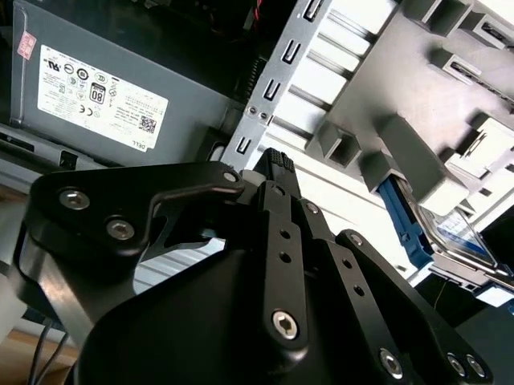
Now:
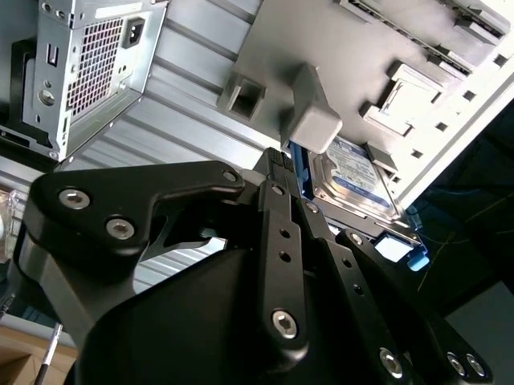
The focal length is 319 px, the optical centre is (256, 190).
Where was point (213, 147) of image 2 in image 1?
hidden
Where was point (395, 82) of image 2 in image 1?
[479, 132]
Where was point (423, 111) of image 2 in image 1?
[502, 157]
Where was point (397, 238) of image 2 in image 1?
[502, 287]
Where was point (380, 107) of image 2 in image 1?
[461, 154]
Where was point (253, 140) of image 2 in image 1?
[334, 180]
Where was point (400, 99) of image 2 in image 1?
[481, 148]
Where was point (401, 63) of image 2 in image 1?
[488, 117]
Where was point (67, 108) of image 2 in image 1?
hidden
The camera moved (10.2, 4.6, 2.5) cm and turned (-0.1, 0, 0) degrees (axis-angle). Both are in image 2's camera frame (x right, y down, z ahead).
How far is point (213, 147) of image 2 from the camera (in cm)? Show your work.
Same point in image 1: hidden, so can't triangulate
Depth ≈ 38.8 cm
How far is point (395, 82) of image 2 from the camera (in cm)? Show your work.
Same point in image 1: (479, 132)
Lens distortion: small
Corrected for the turn = (479, 132) rotated by (0.1, 0, 0) degrees = (479, 131)
Shift in x = 479 - 395 = 84 px
Pixels from centre = 479 - 256 = 223 px
Depth = (focal length * move right - pixels from centre * move ahead) / shift = (319 * 10.2 - 223 * 2.5) / 84 = (3253.8 - 557.5) / 84 = 2696.3 / 84 = 32.1 cm
